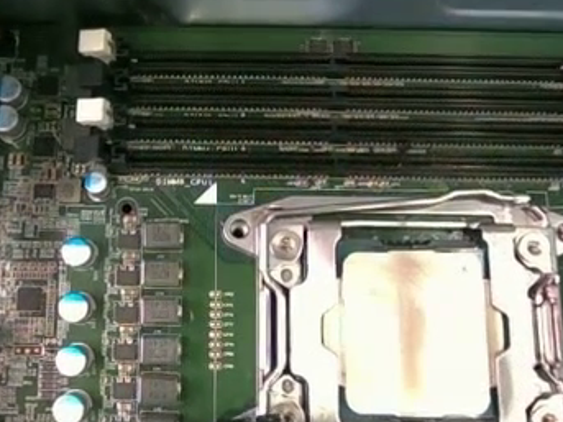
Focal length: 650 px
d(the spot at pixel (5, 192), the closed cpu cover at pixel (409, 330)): 11.9 centimeters.
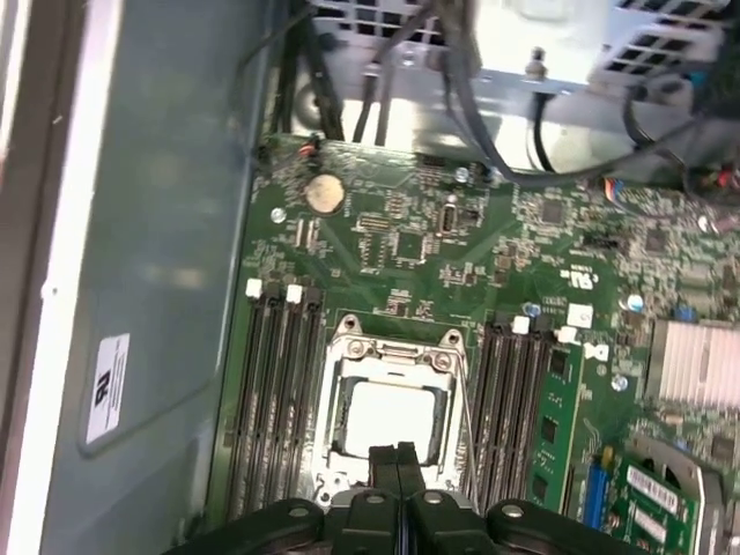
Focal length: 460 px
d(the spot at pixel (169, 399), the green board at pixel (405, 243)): 13.6 centimeters.
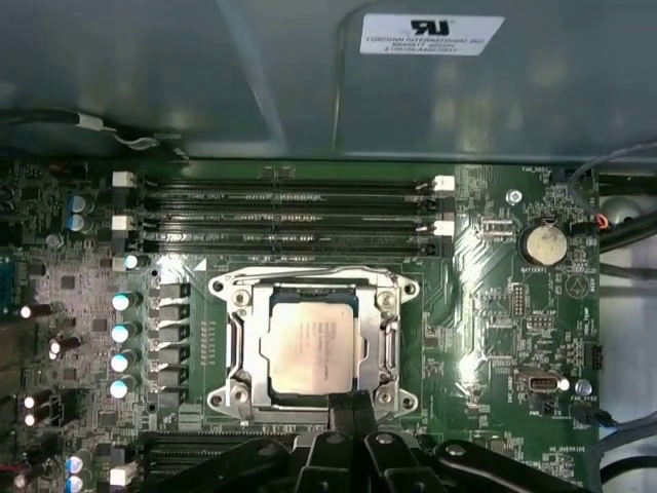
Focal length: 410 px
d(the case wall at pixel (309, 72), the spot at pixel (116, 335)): 15.1 centimeters.
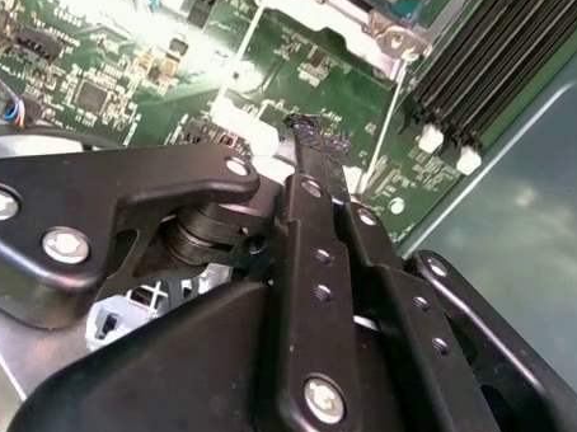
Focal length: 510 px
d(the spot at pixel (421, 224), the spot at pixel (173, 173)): 17.5 centimeters.
